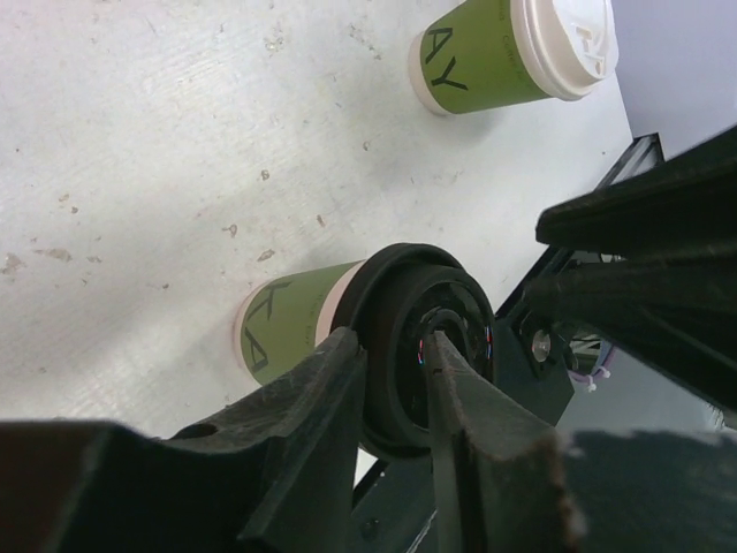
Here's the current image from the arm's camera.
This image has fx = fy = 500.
[request] Determine whether pixel (164, 43) is positioned farther from the camera than pixel (667, 341). Answer yes or no.
[reply] Yes.
[request] Along the viewing direction, how far away is pixel (227, 172) in cm? A rough figure will do. Write numbers in words.
[reply] Twenty-seven centimetres.
[request] Is it the case that pixel (229, 383) is closer to the camera than pixel (403, 249)? Answer yes or no.
[reply] No.
[request] Pixel (371, 436) — depth in cm? A rough figure will do. Write numbers in words.
[reply] Eighteen centimetres.
[request] the depth at pixel (177, 118) in cm? A rough figure will do. Write numbers in words.
[reply] Twenty-six centimetres.
[request] Please estimate how far pixel (229, 383) lies from pixel (371, 436). (Unit: cm) A rough figure will do. Write numbers in words.
[reply] Twelve centimetres.
